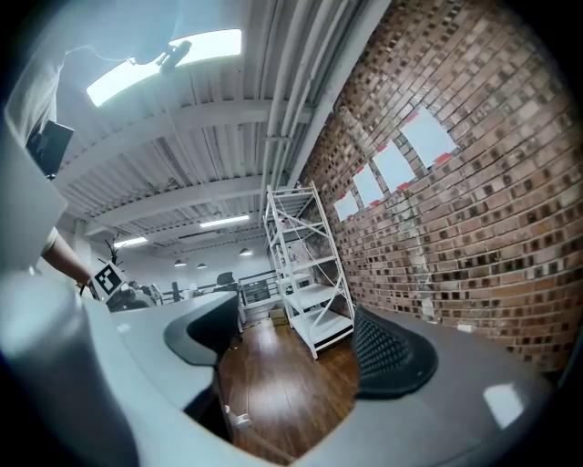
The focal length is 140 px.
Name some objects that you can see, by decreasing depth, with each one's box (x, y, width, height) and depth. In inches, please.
- cardboard box: [269, 308, 19, 18]; 88.1 in
- white metal shelf rack: [263, 182, 91, 177]; 81.5 in
- black mesh chair: [213, 272, 25, 20]; 76.9 in
- white paper sheet: [334, 191, 24, 31]; 50.6 in
- white paper sheet: [353, 163, 31, 45]; 39.5 in
- white paper sheet: [373, 140, 41, 52]; 29.0 in

